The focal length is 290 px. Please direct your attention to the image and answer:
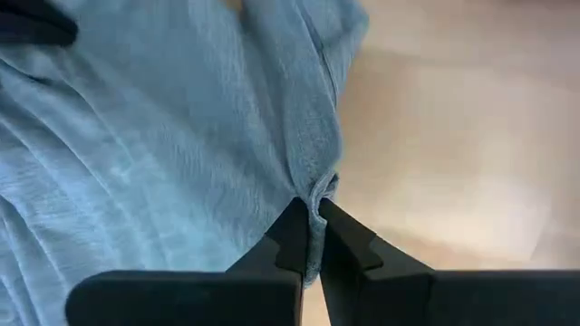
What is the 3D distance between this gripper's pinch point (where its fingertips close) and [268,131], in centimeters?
5.6

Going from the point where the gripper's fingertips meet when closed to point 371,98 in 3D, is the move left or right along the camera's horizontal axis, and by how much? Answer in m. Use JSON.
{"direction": "right", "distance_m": 0.030}

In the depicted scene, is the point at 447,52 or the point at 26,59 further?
the point at 26,59

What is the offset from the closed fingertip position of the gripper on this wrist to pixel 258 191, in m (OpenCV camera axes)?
(-0.027, -0.004, 0.048)

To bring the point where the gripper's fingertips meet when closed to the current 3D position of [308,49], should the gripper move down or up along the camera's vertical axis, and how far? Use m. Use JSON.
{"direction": "up", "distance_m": 0.070}

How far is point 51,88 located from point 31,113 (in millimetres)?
23

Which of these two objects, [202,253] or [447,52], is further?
[202,253]

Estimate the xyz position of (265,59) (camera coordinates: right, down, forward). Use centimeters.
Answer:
(-1.1, -5.0, 14.2)

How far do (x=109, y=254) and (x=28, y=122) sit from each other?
0.327 ft

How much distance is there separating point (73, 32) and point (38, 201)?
0.115 metres

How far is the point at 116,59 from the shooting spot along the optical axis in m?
0.167

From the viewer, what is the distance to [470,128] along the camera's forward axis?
0.451ft

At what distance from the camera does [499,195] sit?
14.1 centimetres

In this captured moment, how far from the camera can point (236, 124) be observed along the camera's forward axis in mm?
154

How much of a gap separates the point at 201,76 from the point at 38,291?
0.663ft

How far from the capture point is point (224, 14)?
144mm

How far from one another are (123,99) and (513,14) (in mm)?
199

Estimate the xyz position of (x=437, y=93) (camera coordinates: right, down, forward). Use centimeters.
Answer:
(7.0, -3.3, 13.7)

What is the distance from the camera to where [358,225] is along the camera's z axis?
0.265 ft

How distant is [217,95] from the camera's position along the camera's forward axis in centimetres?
15.4

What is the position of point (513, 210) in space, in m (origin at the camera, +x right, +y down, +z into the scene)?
(0.108, 0.023, 0.141)

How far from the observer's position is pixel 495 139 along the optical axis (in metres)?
0.136

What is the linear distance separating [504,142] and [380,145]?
55 millimetres

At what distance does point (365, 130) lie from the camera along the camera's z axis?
0.150 m
